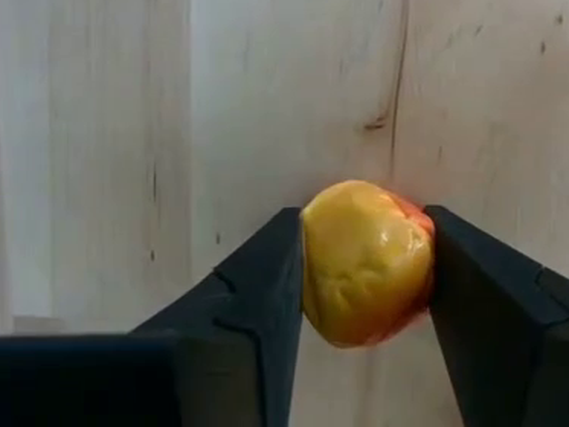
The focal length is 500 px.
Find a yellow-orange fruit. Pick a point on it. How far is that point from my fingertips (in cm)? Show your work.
Where the fingertips would meet: at (374, 236), depth ≈ 10.9 cm
Yellow-orange fruit: at (365, 264), depth ≈ 9.2 cm
Forward = object depth − fingertip depth = 9.2 − 10.9 = -1.7 cm
Right of the fingertips ≈ -0.3 cm
Down from the fingertips ≈ 0.2 cm
Total distance = √(forward² + right² + down²) = √((-1.7)² + (-0.3)² + 0.2²) = 1.7 cm
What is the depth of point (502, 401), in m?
0.074
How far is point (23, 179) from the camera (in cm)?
11.3
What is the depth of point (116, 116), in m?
0.110
